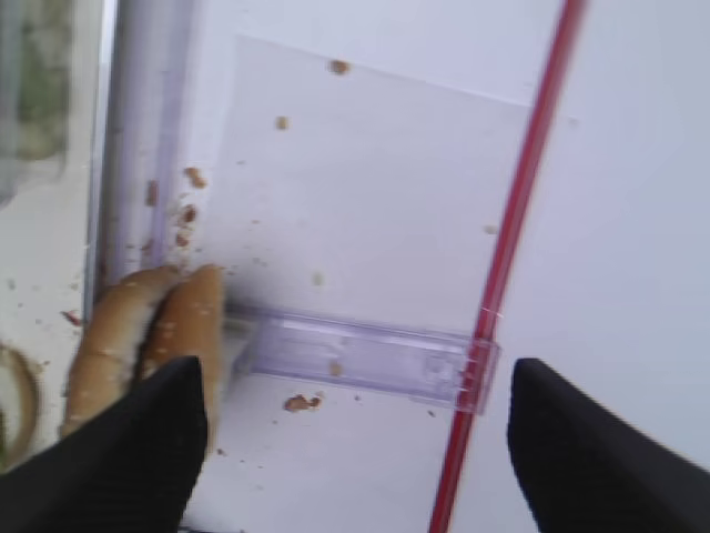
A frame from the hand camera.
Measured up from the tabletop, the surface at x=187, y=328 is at 0.071 m.
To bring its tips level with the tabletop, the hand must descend 0.143 m.
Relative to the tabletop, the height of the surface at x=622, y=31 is 0.000 m.
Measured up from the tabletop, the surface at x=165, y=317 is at 0.064 m.
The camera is 0.251 m above the tabletop.
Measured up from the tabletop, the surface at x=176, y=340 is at 0.072 m.
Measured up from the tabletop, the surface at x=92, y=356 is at 0.079 m.
